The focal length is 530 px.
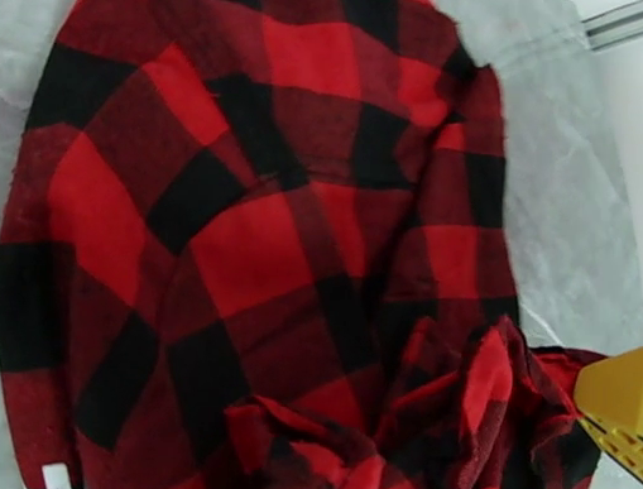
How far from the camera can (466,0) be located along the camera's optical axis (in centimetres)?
33.1

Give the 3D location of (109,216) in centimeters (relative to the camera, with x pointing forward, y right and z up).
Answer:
(14.9, -6.3, 0.9)

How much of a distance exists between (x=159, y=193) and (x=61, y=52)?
6.3cm

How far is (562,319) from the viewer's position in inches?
13.35

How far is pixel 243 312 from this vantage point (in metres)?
0.18

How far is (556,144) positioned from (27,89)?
0.35 metres

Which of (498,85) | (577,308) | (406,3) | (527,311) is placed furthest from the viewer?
(577,308)

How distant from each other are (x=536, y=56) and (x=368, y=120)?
236 mm

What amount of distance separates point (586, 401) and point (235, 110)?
0.17 m

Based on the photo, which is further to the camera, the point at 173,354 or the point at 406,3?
the point at 406,3

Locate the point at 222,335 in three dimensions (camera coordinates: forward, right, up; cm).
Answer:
(17.4, -3.3, -3.0)

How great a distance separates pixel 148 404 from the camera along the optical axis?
14.3 centimetres

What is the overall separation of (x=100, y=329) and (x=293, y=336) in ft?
0.24

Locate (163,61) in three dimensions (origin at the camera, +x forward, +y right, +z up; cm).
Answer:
(17.4, -5.5, 6.6)

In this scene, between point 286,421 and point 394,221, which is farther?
point 394,221

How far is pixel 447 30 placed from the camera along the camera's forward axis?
274 mm

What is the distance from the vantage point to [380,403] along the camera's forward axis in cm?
19.6

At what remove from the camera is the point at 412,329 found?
0.22 meters

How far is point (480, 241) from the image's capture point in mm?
262

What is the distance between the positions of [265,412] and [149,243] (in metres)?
0.06

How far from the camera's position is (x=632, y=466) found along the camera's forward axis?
0.18 m

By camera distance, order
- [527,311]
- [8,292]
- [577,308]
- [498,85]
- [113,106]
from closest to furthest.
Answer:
[8,292] < [113,106] < [498,85] < [527,311] < [577,308]

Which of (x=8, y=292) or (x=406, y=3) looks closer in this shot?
(x=8, y=292)
